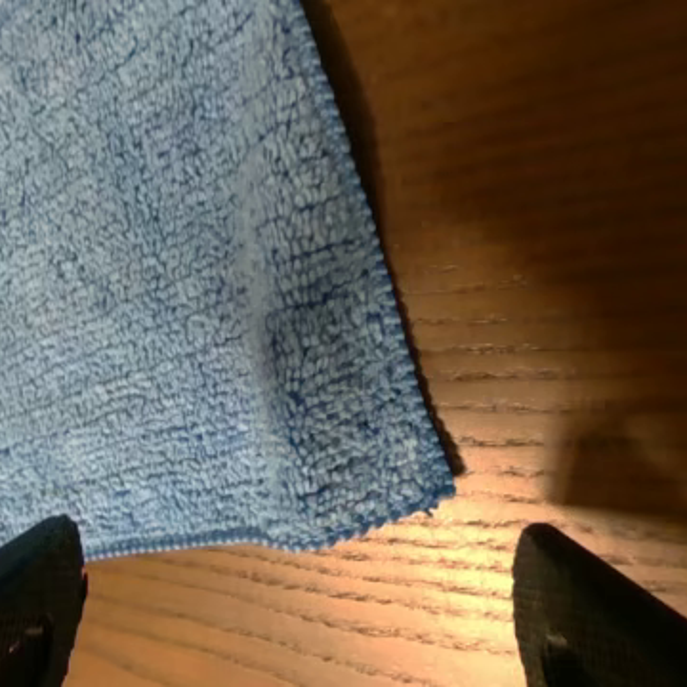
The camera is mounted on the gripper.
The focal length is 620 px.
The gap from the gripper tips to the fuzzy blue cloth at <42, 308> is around 92 millimetres.
